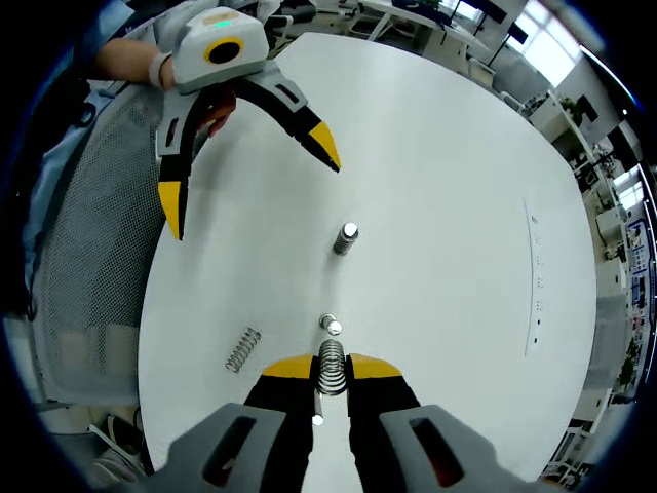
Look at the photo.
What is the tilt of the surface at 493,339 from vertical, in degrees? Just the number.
90
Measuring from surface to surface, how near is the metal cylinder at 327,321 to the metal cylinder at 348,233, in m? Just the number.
0.061
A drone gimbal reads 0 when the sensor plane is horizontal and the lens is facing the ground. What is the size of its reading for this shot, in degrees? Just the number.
16
